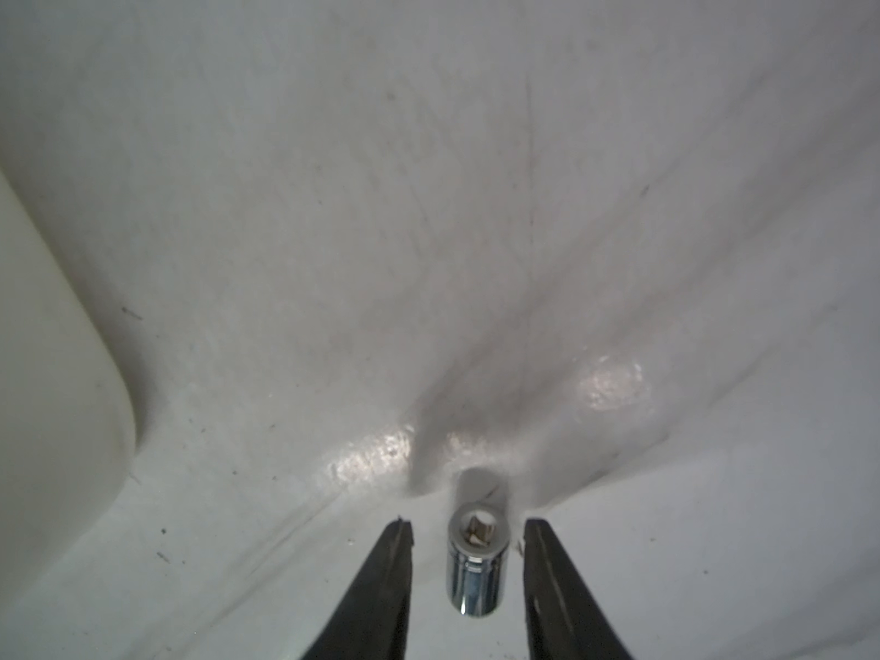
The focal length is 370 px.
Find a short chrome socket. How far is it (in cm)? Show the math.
Pixel: (476, 562)
Edges: (447, 557), (507, 559)
Size in pixels = √((507 - 447)² + (559 - 557)²) = 60 px
Physical size ≈ 1.5 cm
Depth = focal length × physical size / size in pixels = 370 × 1.5 / 60 = 9.2 cm
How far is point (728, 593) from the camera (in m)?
0.109
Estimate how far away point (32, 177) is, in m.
0.078
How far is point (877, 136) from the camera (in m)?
0.068
